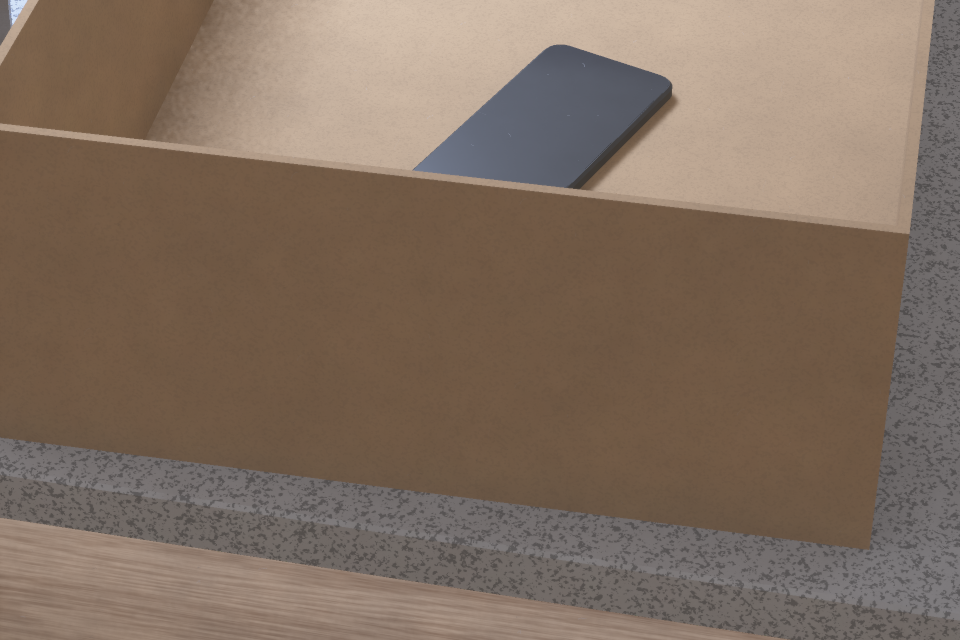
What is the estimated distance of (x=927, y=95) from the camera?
60.86 inches

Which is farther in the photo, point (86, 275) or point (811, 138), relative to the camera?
point (811, 138)

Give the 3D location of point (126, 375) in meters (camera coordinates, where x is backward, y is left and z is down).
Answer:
(-1.272, 0.157, 0.025)

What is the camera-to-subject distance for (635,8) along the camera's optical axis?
1608 mm

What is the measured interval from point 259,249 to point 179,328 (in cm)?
6.1

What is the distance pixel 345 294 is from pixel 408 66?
35.8cm

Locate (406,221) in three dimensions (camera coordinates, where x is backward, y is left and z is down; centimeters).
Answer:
(-119.3, 3.1, -4.1)

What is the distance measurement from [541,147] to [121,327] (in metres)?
0.308

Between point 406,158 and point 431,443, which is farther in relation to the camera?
point 406,158

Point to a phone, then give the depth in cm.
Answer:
(553, 121), 150.1 cm

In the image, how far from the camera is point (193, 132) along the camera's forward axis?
1503 mm

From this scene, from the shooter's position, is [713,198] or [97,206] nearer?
[97,206]

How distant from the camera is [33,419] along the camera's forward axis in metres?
1.298

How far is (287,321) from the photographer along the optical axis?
1.237m

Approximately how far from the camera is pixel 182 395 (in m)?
1.273

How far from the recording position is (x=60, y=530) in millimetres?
2371

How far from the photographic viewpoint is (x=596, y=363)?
1.220m

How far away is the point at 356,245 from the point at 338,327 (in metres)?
0.046
